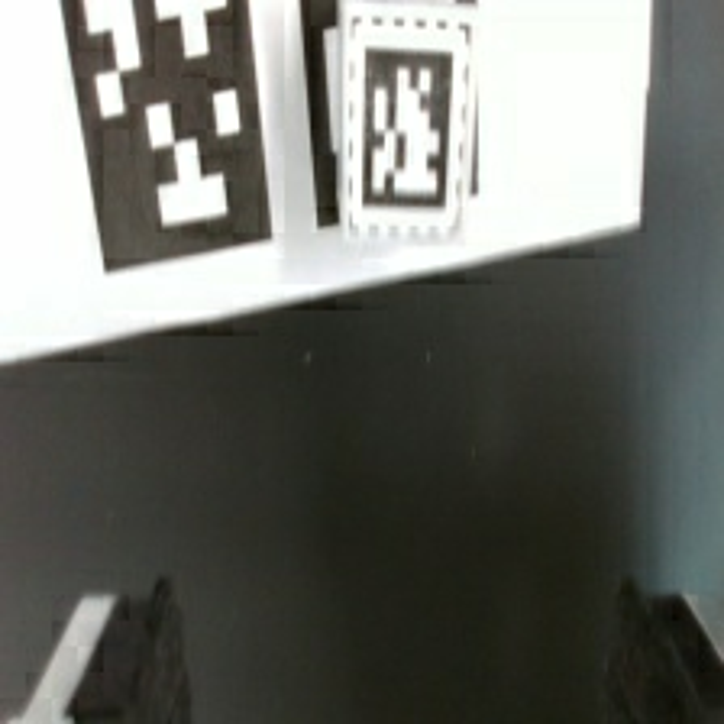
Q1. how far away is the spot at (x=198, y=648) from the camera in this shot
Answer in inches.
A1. approximately 7 inches

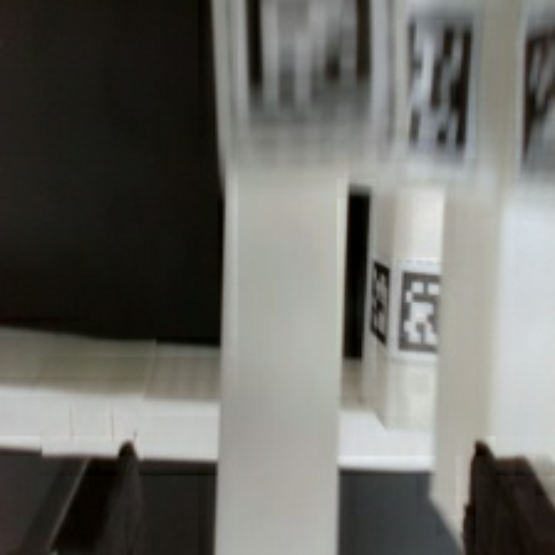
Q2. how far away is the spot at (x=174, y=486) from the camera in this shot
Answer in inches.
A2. approximately 10 inches

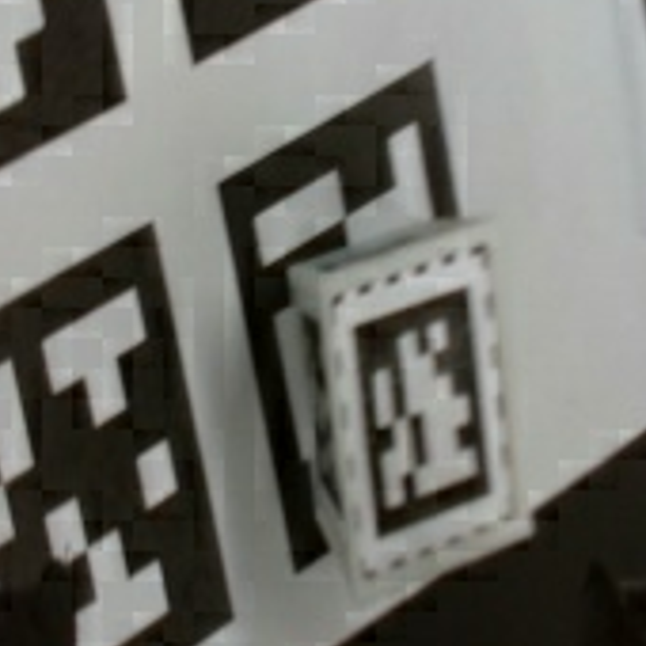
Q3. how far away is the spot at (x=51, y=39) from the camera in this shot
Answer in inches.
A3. approximately 4 inches

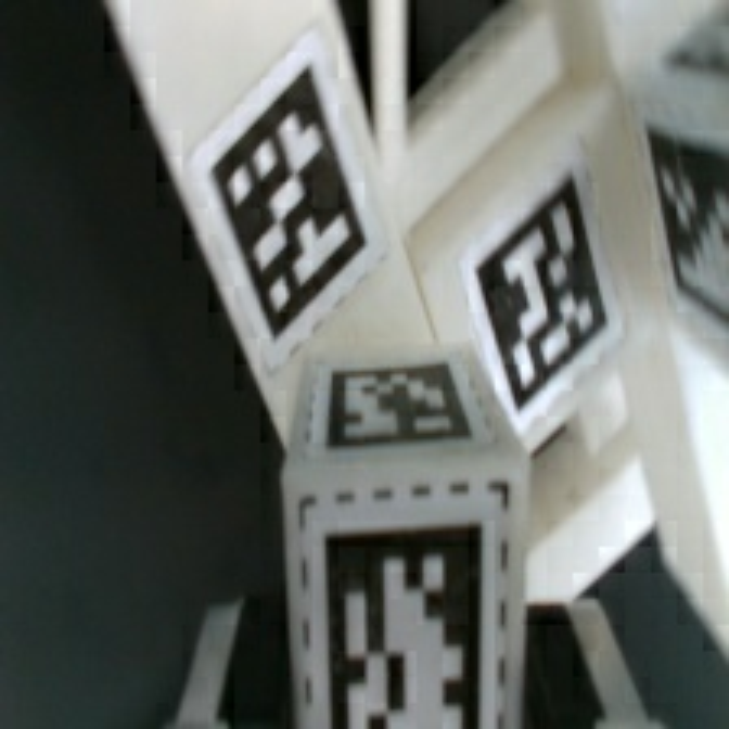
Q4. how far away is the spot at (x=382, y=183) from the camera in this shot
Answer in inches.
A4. approximately 4 inches

